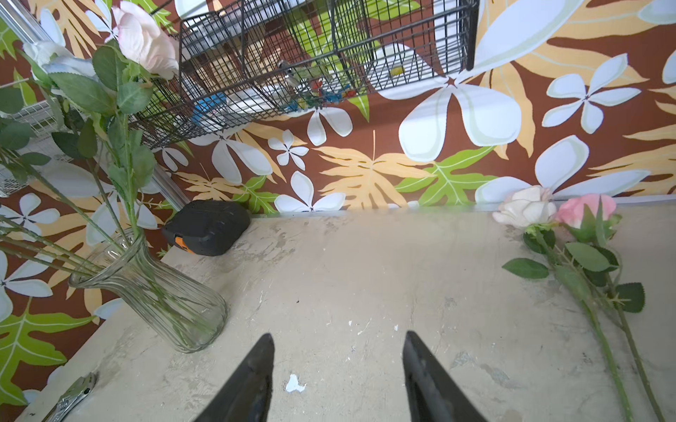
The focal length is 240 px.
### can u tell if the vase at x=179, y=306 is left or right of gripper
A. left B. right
A.

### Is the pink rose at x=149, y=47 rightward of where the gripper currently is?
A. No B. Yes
A.

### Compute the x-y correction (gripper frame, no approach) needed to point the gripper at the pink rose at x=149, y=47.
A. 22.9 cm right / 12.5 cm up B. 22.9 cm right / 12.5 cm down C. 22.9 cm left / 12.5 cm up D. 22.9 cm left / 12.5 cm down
C.

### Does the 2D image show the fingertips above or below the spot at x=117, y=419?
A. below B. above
B.

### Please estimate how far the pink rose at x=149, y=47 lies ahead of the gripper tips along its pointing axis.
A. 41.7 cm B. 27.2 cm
B.

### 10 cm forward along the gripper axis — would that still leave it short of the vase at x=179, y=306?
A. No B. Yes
B.

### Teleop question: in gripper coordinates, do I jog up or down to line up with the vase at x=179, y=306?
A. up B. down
B.

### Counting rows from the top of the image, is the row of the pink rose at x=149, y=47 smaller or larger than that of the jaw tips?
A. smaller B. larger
A.

